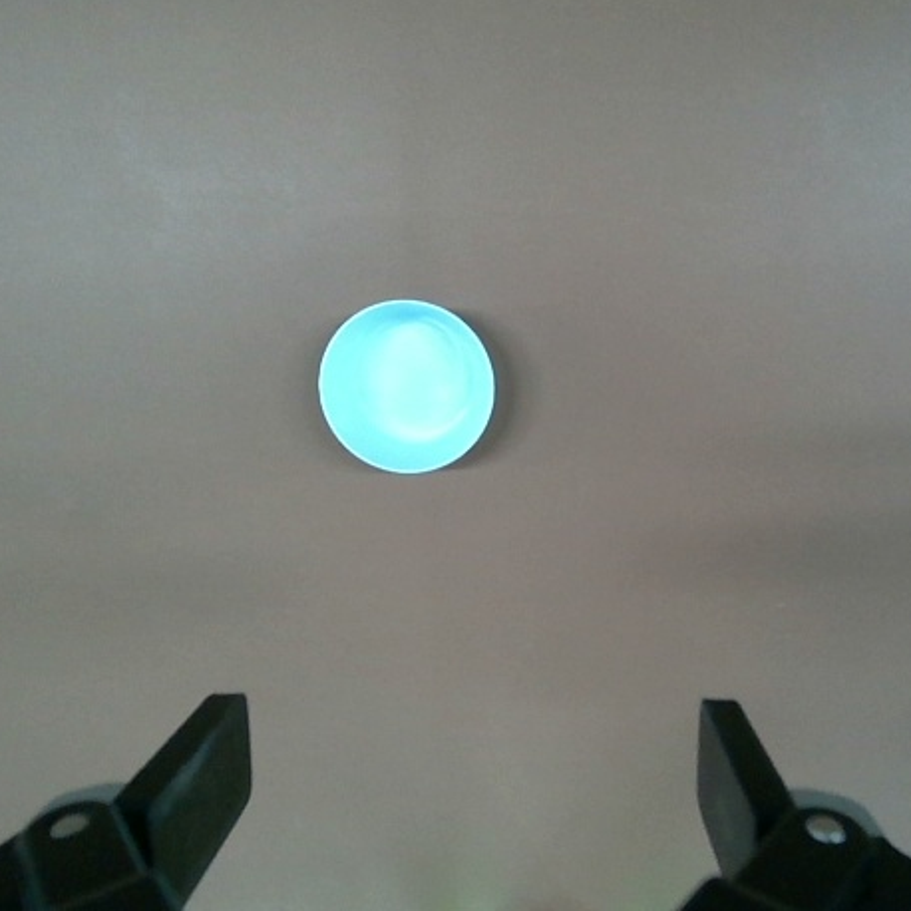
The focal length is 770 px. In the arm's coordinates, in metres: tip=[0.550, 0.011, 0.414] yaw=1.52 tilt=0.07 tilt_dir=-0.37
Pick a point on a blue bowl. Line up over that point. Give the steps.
Blue bowl: at (404, 368)
Where the gripper would land: (523, 416)
Offset right in the image ~ -0.086 m
Offset up in the image ~ 0.037 m
Image right, in the arm's axes = (cos(yaw), sin(yaw)) = (cos(1.52), sin(1.52)) = (0.051, 0.999)
Image up, in the arm's axes = (-sin(yaw), cos(yaw)) = (-0.999, 0.051)
Move = offset right * image right + offset up * image up = -0.086 * (0.051, 0.999) + 0.037 * (-0.999, 0.051) = (-0.041, -0.084) m
Target = tip + move = (0.550, 0.011) + (-0.041, -0.084) = (0.509, -0.073) m
Length of the move = sqrt((-0.041)**2 + (-0.084)**2) = 0.093 m
Already lined up (within 0.02 m)? 0.093 >= 0.02, so no
